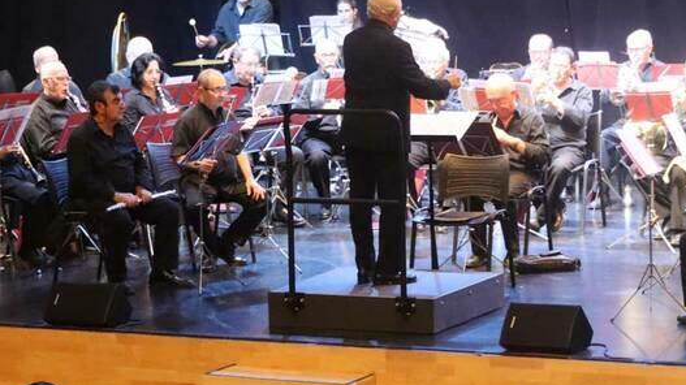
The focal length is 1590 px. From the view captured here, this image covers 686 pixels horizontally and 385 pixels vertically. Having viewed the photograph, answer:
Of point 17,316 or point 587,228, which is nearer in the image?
point 17,316

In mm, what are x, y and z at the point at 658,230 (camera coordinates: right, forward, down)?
(2088, 10463, 253)

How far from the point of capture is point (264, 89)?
11136 mm

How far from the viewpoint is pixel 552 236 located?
1009 centimetres

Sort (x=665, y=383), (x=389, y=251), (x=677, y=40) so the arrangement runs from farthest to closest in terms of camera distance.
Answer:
(x=677, y=40)
(x=389, y=251)
(x=665, y=383)

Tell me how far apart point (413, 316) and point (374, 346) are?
357 millimetres

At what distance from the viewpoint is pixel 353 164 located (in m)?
8.03

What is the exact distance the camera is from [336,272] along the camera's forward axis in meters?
8.51

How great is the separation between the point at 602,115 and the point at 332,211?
2.35 m

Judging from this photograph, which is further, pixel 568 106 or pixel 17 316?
pixel 568 106

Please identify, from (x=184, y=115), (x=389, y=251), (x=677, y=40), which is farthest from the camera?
(x=677, y=40)

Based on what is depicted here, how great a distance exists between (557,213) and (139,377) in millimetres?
3954

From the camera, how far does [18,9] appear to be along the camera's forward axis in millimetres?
15345

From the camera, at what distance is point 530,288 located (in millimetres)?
8791

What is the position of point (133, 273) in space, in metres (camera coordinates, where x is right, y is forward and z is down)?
(-1.26, 9.67, 0.49)

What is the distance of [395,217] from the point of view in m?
7.83

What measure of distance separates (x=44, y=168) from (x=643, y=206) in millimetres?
4707

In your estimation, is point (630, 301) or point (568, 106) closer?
point (630, 301)

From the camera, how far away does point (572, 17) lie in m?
14.7

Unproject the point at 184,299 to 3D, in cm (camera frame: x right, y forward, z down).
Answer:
(-86, 871, 59)

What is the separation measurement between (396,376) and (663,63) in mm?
7465

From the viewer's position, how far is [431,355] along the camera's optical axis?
7.11 meters

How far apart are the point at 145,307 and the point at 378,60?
6.12 feet
